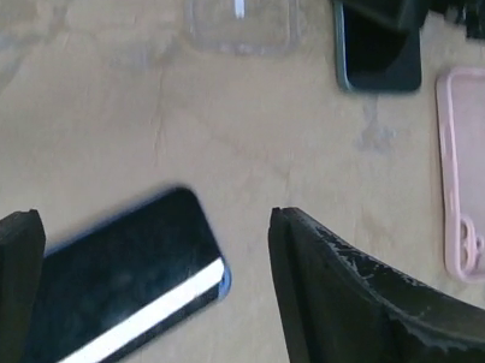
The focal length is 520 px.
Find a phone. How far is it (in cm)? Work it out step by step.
Location: (132, 275)
Endpoints: (64, 244), (130, 352)
Apparent size = √((130 - 64)² + (352 - 244)²) = 127 px
True size ≈ 6.9 cm
Depth = focal length × true size / apparent size = 520 × 6.9 / 127 = 28.3 cm
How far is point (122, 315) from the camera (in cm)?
27.3
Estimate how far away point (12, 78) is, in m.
0.270
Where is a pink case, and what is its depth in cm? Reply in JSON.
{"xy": [483, 153], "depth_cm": 38.3}
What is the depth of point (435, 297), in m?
0.084
